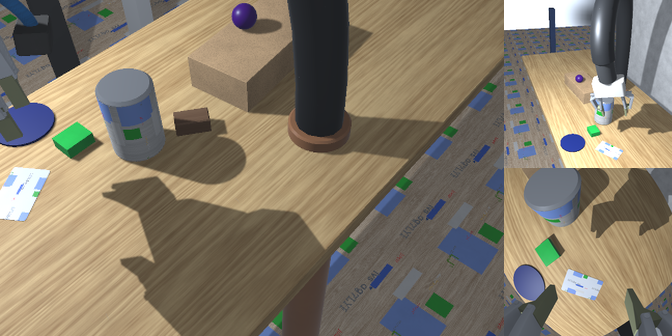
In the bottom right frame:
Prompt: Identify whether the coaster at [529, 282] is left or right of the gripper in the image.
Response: left

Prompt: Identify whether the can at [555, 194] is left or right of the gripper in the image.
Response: left

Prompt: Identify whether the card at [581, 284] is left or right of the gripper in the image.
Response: left

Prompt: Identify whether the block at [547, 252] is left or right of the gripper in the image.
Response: left

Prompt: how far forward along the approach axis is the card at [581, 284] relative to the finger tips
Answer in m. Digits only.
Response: 0.110

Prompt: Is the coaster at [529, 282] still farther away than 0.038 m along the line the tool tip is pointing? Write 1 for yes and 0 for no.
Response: 1

